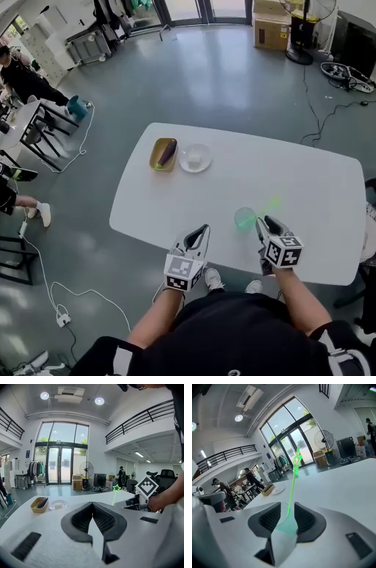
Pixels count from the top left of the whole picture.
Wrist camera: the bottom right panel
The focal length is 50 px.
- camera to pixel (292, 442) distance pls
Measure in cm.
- It's 308.8 centimetres away.
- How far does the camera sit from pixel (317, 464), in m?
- It's 2.261 metres away.
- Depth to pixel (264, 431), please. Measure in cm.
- It's roughly 354.4 centimetres from the lens.
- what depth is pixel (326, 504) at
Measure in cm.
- 17.8 centimetres.
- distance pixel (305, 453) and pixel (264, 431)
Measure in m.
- Just about 3.720 metres.
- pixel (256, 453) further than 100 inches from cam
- yes
